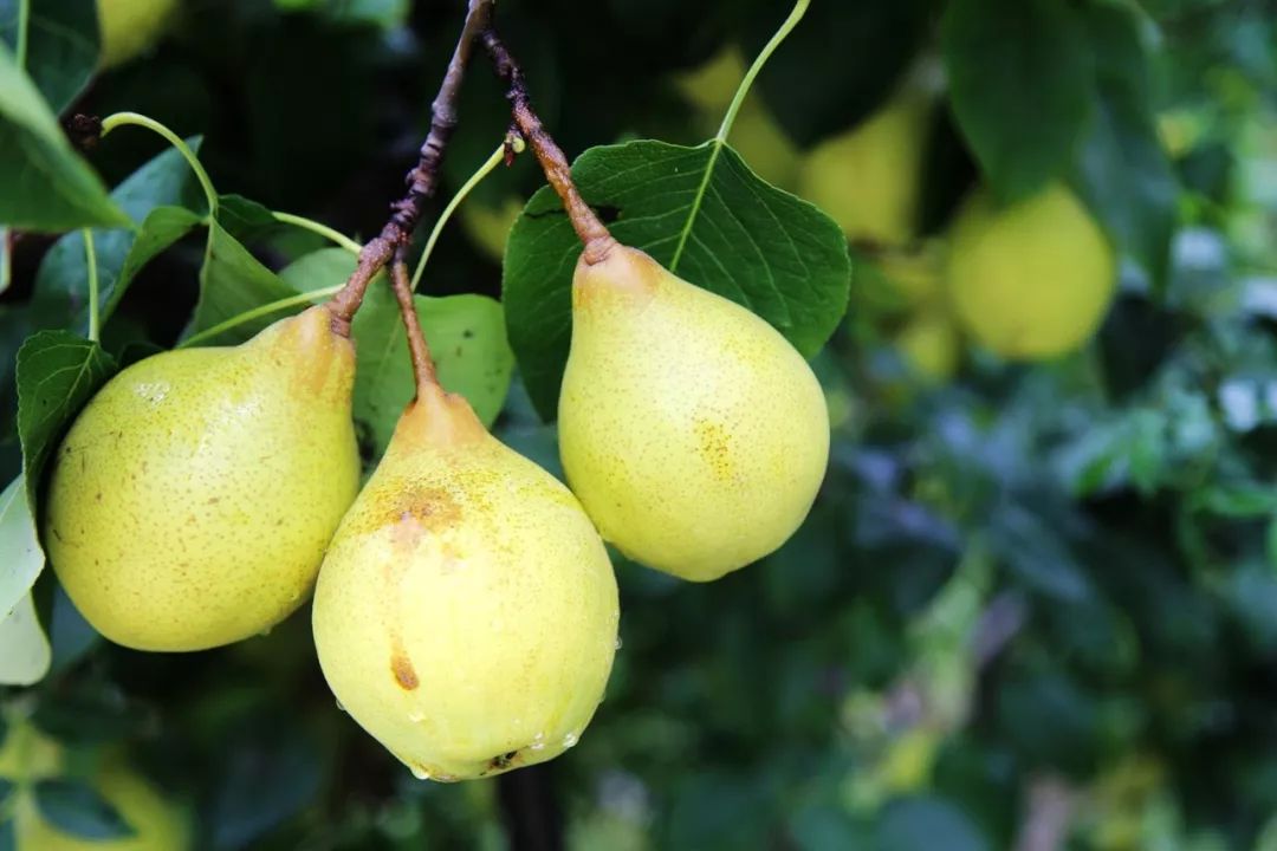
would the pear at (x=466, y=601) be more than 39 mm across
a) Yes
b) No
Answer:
a)
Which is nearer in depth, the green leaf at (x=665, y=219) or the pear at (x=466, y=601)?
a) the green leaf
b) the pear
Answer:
b)
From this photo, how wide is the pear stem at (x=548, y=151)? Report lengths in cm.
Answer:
0.5 cm
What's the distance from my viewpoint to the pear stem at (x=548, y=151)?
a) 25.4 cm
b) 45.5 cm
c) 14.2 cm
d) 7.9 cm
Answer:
b)
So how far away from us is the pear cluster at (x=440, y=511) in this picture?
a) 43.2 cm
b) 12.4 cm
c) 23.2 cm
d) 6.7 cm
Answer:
a)
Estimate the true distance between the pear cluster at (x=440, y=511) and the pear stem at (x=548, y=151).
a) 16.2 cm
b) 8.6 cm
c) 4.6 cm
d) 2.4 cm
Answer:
b)
